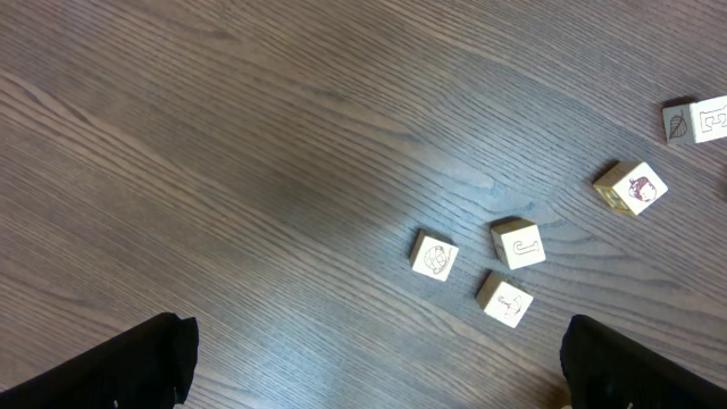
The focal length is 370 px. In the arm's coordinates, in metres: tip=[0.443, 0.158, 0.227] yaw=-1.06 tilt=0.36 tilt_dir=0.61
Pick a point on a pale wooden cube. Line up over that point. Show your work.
Pale wooden cube: at (695, 120)
Going straight down, the gripper lands at: (373, 218)
Offset right in the image ≈ 0.238 m
Offset up in the image ≈ 0.082 m
Image right, in the arm's axes = (cos(yaw), sin(yaw)) = (cos(-1.06), sin(-1.06)) = (0.489, -0.872)
Image up, in the arm's axes = (-sin(yaw), cos(yaw)) = (0.872, 0.489)
Move = offset right · image right + offset up · image up = 0.238 · (0.489, -0.872) + 0.082 · (0.872, 0.489) = (0.188, -0.167) m
New position = tip + move = (0.443, 0.158) + (0.188, -0.167) = (0.631, -0.009) m
Length of the move = √(0.188² + (-0.167)²) = 0.251 m
Lined up before the move (within 0.02 m)? 0.251 ≥ 0.02, so no
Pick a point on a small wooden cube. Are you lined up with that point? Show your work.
Small wooden cube: at (503, 299)
Going straight down, the gripper lands at: (373, 218)
Offset right in the image ≈ 0.106 m
Offset up in the image ≈ -0.060 m
Image right, in the arm's axes = (cos(yaw), sin(yaw)) = (cos(-1.06), sin(-1.06)) = (0.489, -0.872)
Image up, in the arm's axes = (-sin(yaw), cos(yaw)) = (0.872, 0.489)
Move = offset right · image right + offset up · image up = 0.106 · (0.489, -0.872) + (-0.060) · (0.872, 0.489) = (0.000, -0.122) m
New position = tip + move = (0.443, 0.158) + (0.000, -0.122) = (0.443, 0.036) m
Length of the move = √(0.000² + (-0.122)²) = 0.122 m
Lined up (within 0.02 m)? 0.122 ≥ 0.02, so no
